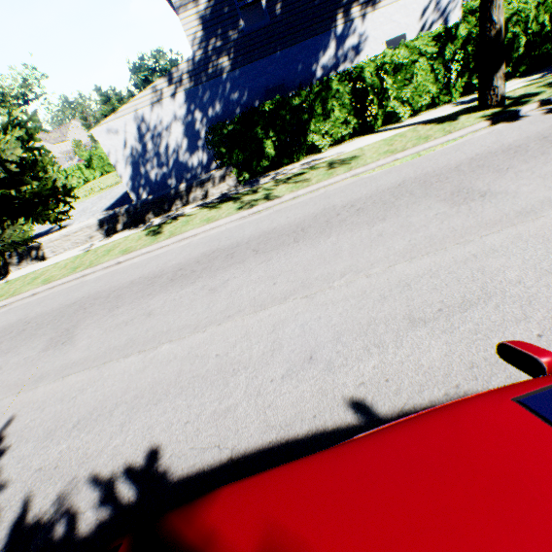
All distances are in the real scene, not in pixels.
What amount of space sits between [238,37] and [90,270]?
1007 cm

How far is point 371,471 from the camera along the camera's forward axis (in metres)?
1.03

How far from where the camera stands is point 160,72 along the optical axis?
55.8 m

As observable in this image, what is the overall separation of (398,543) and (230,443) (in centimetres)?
253

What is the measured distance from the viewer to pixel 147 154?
1331cm

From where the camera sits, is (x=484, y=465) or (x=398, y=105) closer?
(x=484, y=465)

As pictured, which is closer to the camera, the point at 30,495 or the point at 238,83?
the point at 30,495

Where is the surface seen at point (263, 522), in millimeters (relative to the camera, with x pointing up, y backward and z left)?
(-795, -999, 41)

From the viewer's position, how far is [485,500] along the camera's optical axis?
0.88 meters

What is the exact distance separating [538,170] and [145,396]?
7.18m

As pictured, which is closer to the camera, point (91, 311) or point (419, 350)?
point (419, 350)

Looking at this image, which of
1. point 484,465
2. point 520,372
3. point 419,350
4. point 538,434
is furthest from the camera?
point 419,350

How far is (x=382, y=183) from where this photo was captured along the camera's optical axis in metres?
7.25

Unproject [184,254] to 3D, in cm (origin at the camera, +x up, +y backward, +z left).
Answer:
(54, -767, 229)

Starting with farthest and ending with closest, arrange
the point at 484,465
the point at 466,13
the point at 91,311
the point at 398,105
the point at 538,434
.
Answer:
the point at 466,13, the point at 398,105, the point at 91,311, the point at 538,434, the point at 484,465

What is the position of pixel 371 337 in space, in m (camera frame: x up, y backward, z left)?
(-0.71, -3.59, -1.09)

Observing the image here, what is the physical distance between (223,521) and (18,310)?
32.5 ft

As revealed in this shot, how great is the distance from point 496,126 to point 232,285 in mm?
7647

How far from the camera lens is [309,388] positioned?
3299mm

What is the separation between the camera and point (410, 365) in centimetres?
314

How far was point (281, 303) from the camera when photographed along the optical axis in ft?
15.3

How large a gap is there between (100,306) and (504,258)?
730 cm

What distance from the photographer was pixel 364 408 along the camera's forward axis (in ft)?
9.60
